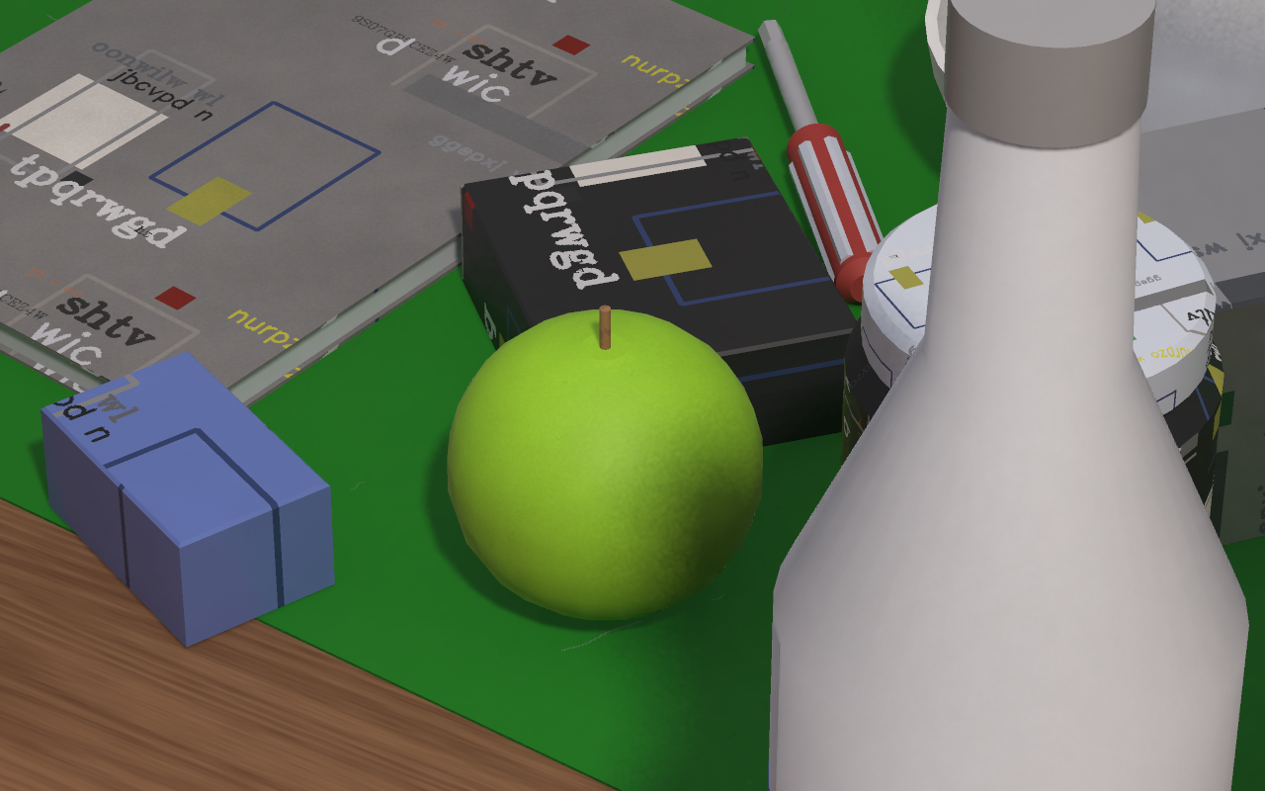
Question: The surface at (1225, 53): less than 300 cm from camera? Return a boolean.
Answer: True

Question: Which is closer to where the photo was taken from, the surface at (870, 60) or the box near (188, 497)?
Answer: The box near (188, 497).

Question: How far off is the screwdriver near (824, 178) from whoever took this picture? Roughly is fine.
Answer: Approximately 112 cm.

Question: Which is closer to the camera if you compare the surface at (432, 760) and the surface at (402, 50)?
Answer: The surface at (432, 760).

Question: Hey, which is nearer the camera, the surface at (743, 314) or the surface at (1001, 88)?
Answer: The surface at (1001, 88).

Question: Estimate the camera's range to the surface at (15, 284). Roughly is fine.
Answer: Approximately 109 cm.

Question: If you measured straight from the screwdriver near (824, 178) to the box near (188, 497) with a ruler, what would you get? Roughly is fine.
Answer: Approximately 21 cm.

